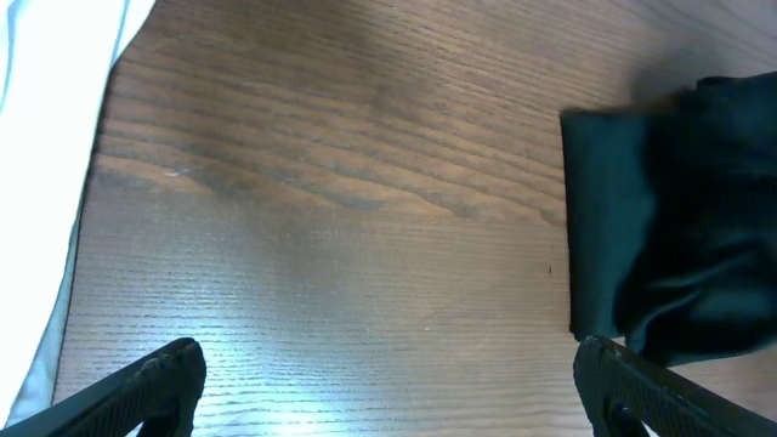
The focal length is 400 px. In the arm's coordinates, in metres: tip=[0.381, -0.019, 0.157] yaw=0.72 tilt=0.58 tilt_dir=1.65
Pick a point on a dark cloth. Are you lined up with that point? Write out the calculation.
Dark cloth: at (670, 171)
Where the gripper would land: (294, 270)
Error right in the picture ≈ 0.313 m
Error up in the picture ≈ 0.075 m
Picture right, in the arm's axes = (cos(yaw), sin(yaw)) = (cos(0.72), sin(0.72)) = (0.752, 0.659)
Picture up, in the arm's axes = (-sin(yaw), cos(yaw)) = (-0.659, 0.752)
Move = error right * picture right + error up * picture up = 0.313 * (0.752, 0.659) + 0.075 * (-0.659, 0.752) = (0.186, 0.263) m
Target = tip + move = (0.381, -0.019) + (0.186, 0.263) = (0.567, 0.244) m
Length of the move = sqrt(0.186^2 + 0.263^2) = 0.322 m
Lined up (within 0.02 m)? 0.322 >= 0.02, so no
